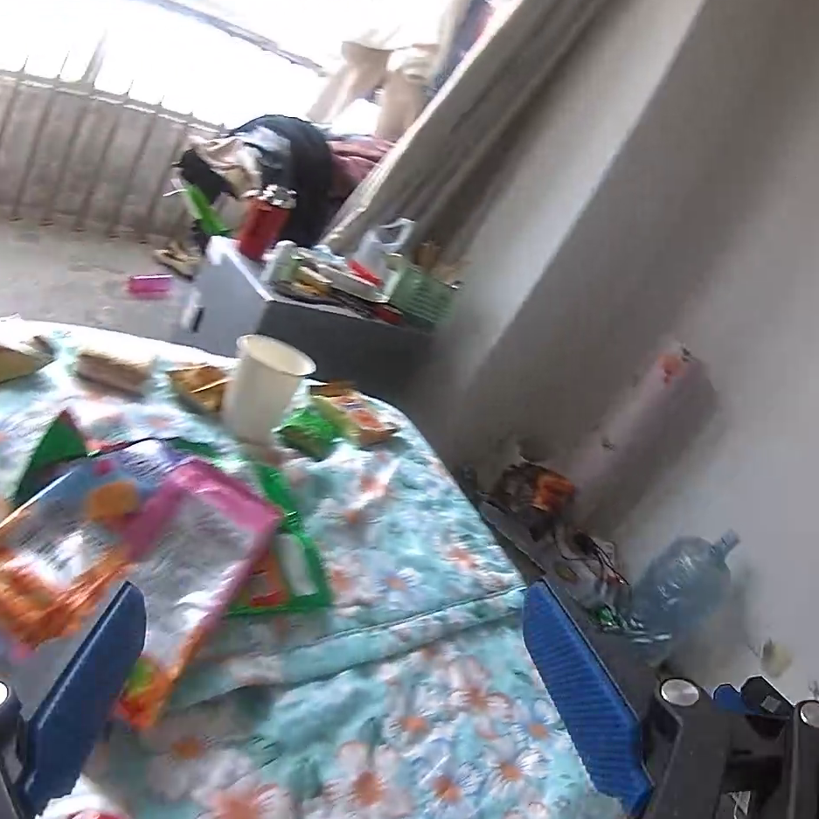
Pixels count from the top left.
Would swinging the camera left bring the white paper cup closer to the middle of the image?
[A] no
[B] yes
Answer: [B] yes
Is the white paper cup's pixel x-coordinate less than half the image width?
[A] yes
[B] no
Answer: [A] yes
